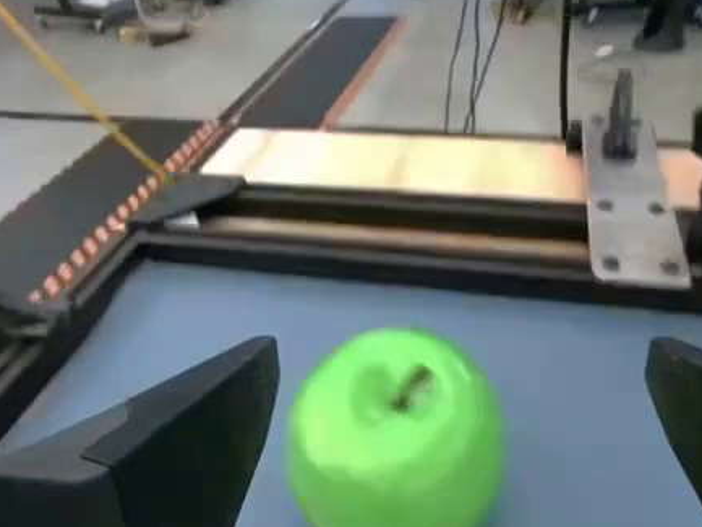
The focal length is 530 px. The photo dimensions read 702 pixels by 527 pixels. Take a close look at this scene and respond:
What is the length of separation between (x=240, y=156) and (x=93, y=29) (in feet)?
11.393

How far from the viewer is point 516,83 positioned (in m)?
2.123

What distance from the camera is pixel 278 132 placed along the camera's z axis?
45.1cm

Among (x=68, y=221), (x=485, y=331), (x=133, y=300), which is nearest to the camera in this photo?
(x=485, y=331)

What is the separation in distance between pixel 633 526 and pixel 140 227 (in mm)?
313

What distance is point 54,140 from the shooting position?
2323 mm

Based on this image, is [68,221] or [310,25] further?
[310,25]

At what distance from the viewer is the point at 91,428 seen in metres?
0.072

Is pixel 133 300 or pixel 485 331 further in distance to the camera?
pixel 133 300

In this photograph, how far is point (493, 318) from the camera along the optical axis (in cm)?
25.9

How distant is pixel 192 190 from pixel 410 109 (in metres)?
1.807

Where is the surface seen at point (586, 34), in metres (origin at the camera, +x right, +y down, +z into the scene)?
(1.114, -1.086, 2.384)

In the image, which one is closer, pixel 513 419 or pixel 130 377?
pixel 513 419

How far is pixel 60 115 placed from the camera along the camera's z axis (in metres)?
2.514

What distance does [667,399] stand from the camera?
92 millimetres

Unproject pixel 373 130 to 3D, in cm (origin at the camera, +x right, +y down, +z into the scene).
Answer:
(9.1, -49.8, 198.7)

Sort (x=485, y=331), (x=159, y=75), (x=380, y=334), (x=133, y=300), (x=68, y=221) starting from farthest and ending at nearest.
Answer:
(x=159, y=75)
(x=68, y=221)
(x=133, y=300)
(x=485, y=331)
(x=380, y=334)

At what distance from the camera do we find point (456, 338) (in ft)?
0.834

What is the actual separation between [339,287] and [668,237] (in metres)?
0.184

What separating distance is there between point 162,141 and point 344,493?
2.170 m

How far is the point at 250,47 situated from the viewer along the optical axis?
9.153ft

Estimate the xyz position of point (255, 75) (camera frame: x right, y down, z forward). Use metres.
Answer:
(-0.432, -0.868, 2.508)

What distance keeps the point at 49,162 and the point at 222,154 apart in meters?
2.052
